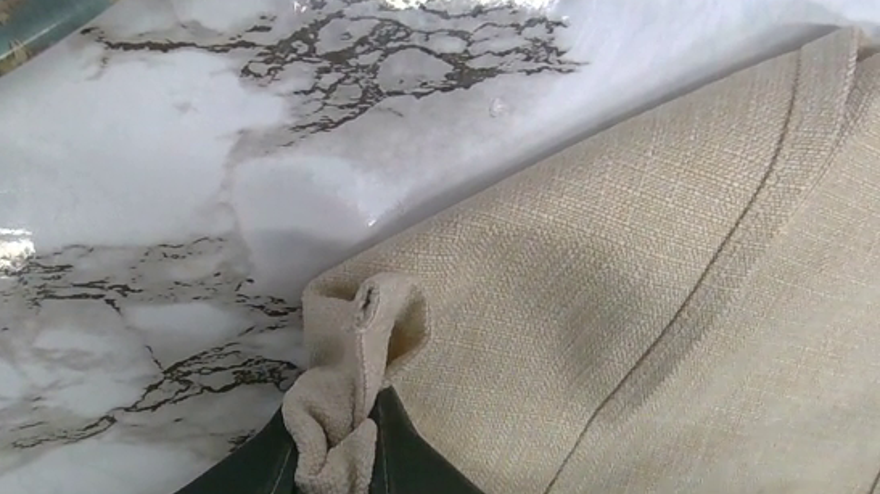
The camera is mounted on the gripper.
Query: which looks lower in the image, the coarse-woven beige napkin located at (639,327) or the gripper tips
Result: the gripper tips
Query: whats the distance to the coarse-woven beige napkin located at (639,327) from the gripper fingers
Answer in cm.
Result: 8.3 cm
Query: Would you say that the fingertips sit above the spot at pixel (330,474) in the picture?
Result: yes
